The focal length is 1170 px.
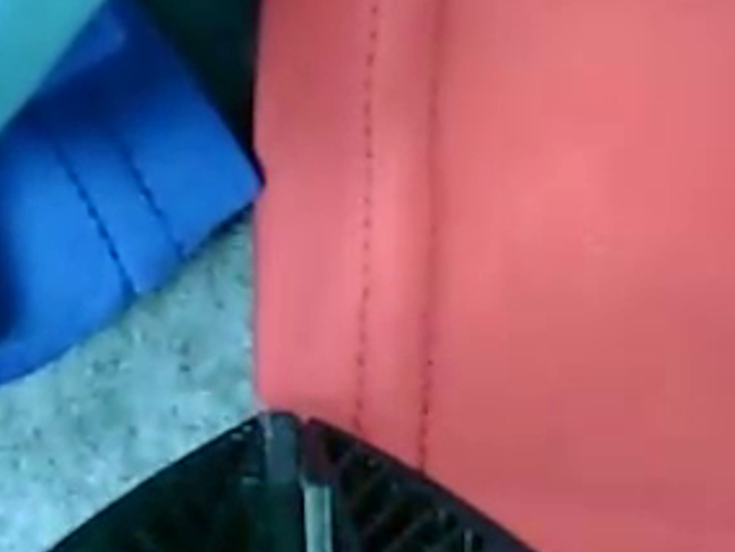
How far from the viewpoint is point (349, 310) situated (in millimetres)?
124

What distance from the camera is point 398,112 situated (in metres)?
0.12

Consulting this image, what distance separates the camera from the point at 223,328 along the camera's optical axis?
12.7 centimetres

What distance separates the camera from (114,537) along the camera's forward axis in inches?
4.12

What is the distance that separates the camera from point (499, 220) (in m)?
0.12

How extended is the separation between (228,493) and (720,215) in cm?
5.9

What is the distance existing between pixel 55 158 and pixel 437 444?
0.05 metres

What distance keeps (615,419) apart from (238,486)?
0.135ft

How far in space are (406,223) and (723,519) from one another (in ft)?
0.15

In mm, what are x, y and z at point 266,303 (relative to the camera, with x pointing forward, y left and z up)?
(124, 11, -3)

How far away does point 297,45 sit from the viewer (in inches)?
4.81

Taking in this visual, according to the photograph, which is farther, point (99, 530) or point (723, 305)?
point (723, 305)

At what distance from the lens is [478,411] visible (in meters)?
0.13

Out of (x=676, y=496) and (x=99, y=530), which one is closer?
(x=99, y=530)

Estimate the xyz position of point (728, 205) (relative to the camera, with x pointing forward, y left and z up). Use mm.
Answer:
(126, -38, 8)

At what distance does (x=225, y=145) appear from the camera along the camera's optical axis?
0.12 meters

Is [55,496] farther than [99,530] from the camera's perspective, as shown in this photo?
Yes

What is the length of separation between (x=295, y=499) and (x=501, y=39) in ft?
0.17

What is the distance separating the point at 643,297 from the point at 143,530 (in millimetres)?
57

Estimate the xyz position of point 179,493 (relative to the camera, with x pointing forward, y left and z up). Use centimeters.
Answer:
(11.1, 1.8, -2.1)

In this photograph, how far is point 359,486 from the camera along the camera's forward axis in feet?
0.38
